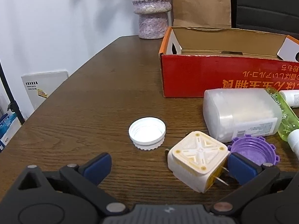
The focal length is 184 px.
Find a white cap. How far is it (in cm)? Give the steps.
Location: (146, 133)
Edges: (128, 133), (165, 133)
Size in pixels = 165 − 128 = 37 px
Real size ≈ 4.1 cm
Depth = focal length × real size ÷ size in pixels = 184 × 4.1 ÷ 37 = 20.4 cm
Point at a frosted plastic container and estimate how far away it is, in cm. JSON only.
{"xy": [241, 112], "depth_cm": 18.5}
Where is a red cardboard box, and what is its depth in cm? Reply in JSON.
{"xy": [245, 77], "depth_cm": 25.2}
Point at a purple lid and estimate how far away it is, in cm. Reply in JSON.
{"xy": [253, 150], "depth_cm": 17.0}
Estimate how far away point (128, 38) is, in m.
0.640
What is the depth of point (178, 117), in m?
0.246
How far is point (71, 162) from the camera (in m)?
0.185
